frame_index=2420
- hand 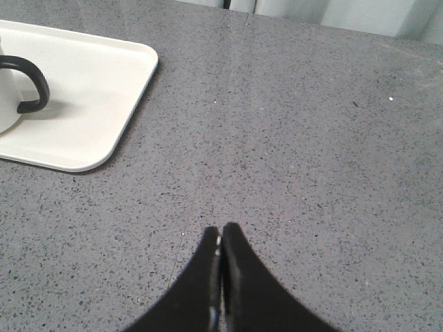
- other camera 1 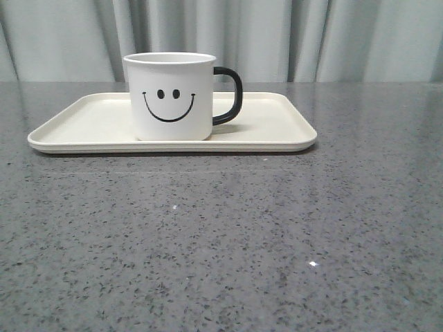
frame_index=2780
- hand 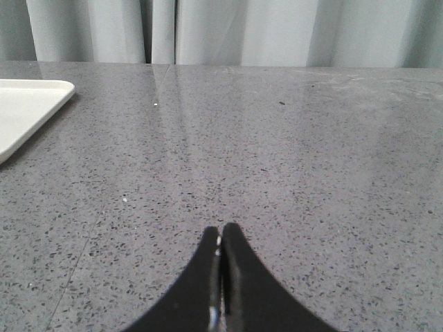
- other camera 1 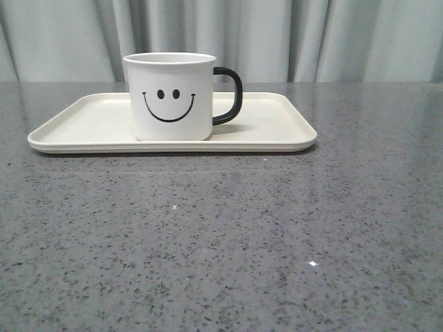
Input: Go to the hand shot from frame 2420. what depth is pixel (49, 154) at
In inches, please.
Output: 13.7 inches
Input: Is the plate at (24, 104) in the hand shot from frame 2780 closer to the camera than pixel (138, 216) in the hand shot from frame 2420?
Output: No
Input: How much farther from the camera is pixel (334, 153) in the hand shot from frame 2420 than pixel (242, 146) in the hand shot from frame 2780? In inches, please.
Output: 2.0 inches
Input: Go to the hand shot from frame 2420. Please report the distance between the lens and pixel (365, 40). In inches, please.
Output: 21.4 inches
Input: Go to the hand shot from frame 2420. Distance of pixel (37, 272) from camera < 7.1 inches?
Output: No
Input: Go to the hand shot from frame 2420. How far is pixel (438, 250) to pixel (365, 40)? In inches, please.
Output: 14.0 inches
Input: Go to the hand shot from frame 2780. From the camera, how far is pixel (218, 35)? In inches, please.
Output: 23.7 inches
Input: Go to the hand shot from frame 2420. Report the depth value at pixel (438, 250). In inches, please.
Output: 12.4 inches
